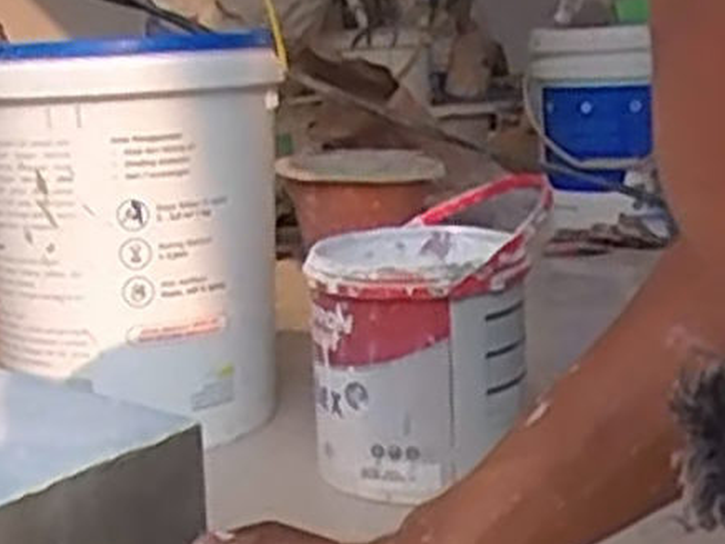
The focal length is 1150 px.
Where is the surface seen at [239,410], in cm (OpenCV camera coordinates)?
(-11.4, 12.8, 106.3)

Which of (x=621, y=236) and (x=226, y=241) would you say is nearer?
(x=226, y=241)

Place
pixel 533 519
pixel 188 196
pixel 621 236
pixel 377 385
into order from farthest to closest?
pixel 621 236, pixel 188 196, pixel 377 385, pixel 533 519

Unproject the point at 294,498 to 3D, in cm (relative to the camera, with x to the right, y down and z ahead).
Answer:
(-7.6, 25.3, 128.9)

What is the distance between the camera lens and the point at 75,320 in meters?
0.997

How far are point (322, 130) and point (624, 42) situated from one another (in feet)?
1.755

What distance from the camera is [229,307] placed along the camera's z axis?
1.037m

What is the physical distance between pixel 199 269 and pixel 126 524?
55.4 cm

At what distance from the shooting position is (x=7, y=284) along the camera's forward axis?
1.011 m

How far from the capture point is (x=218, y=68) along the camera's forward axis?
1.006 metres

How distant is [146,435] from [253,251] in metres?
0.579

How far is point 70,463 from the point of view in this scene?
454mm

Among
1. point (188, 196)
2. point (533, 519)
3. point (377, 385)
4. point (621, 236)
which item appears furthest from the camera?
point (621, 236)

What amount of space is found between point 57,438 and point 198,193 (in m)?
0.543

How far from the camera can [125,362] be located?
100.6 cm

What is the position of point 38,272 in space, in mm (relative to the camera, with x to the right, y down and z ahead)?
(-286, 1, 998)

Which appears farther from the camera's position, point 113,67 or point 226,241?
point 226,241

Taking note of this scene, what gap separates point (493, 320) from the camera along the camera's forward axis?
909 mm

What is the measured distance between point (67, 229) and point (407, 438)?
0.346 m

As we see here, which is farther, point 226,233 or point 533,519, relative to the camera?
point 226,233

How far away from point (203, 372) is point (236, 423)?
0.216ft

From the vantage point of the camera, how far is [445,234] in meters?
1.060

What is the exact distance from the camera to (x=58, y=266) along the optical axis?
0.990 meters
